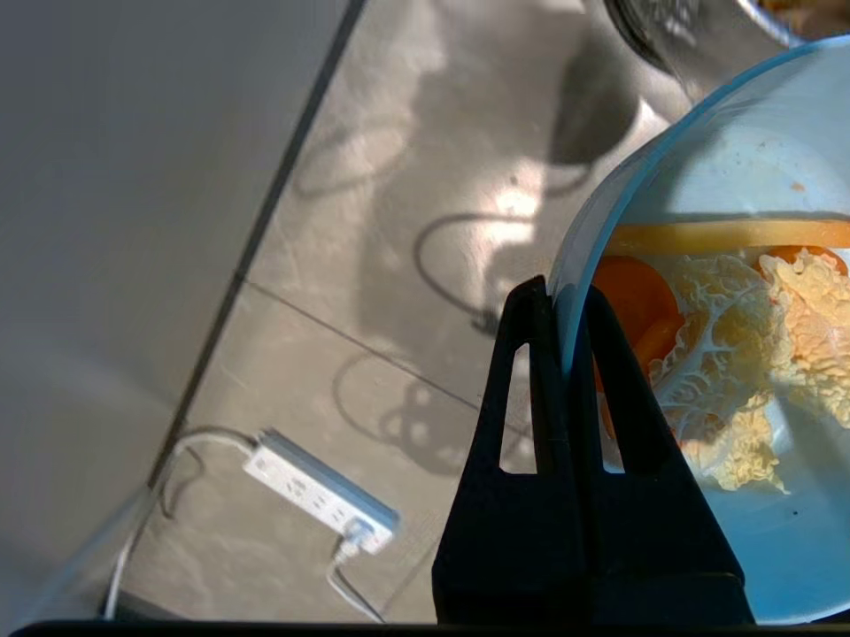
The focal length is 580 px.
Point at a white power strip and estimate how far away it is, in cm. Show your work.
Pixel: (287, 470)
Endpoints: (256, 448), (391, 537)
Size in pixels = √((391 − 256)² + (537 − 448)²) = 162 px
Real size ≈ 20.8 cm
Distance from the camera = focal length × real size / size in pixels = 580 × 20.8 / 162 = 74.5 cm
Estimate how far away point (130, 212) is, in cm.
31.3
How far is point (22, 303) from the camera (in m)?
0.27
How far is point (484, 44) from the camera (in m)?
0.53
